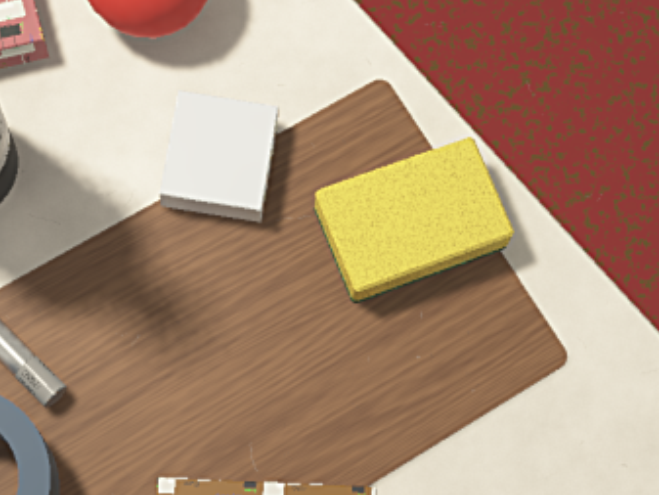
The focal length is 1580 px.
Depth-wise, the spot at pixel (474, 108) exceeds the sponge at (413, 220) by 81.5 cm.
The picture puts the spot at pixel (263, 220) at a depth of 100.8 cm.
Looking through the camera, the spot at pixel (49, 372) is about 95.7 cm away.
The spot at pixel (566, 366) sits 99.2 cm from the camera.
